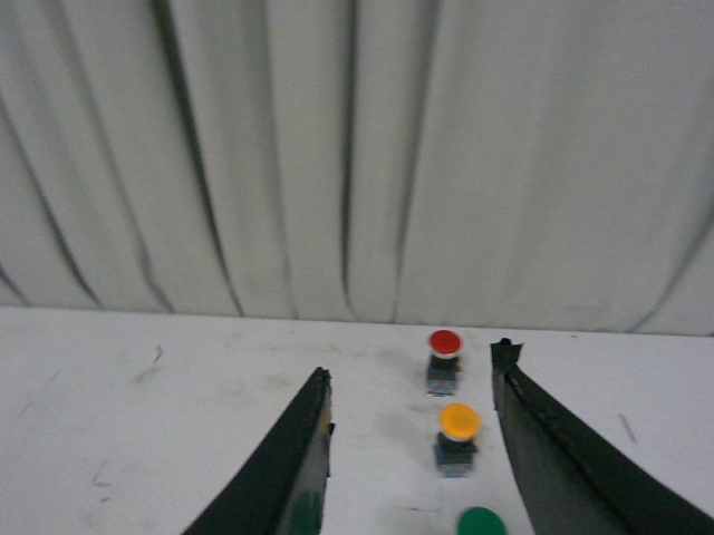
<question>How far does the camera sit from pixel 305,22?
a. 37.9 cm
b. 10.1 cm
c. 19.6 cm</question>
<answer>a</answer>
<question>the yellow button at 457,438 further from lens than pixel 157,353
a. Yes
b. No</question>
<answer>b</answer>
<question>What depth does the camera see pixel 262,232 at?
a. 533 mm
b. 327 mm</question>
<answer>a</answer>
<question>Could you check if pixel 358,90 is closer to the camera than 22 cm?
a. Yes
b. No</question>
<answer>b</answer>
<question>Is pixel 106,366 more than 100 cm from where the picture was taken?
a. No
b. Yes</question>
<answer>a</answer>
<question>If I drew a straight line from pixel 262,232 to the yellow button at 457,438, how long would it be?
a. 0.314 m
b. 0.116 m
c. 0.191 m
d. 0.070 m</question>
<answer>a</answer>
